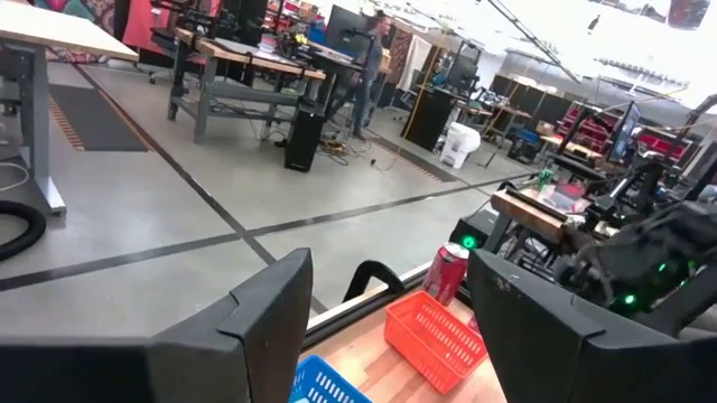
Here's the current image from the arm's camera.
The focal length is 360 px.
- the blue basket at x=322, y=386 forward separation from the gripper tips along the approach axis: 23.7 cm
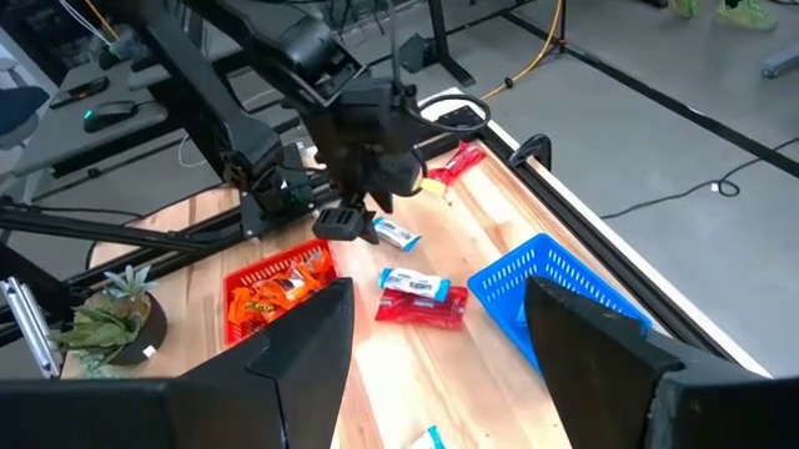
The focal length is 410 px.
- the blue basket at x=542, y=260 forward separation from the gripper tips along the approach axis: 34.8 cm
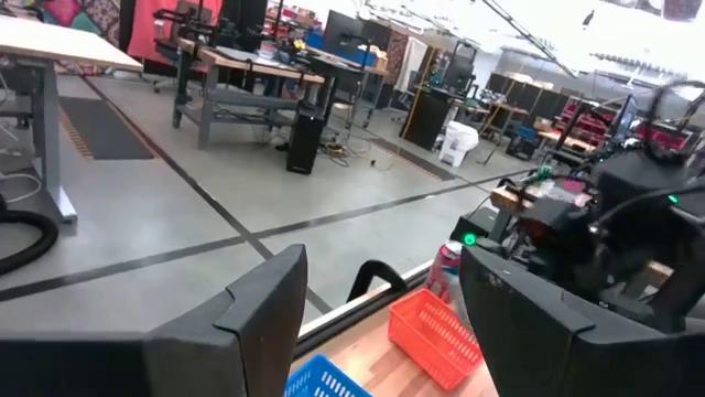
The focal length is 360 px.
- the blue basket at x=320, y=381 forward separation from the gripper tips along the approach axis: 24.0 cm
